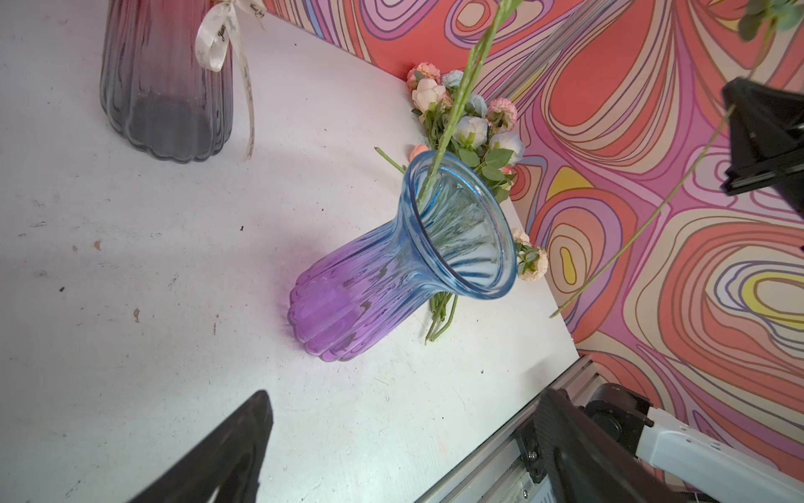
The separation between the fingertips and the vase near (x=361, y=276) measures thirteen centimetres.
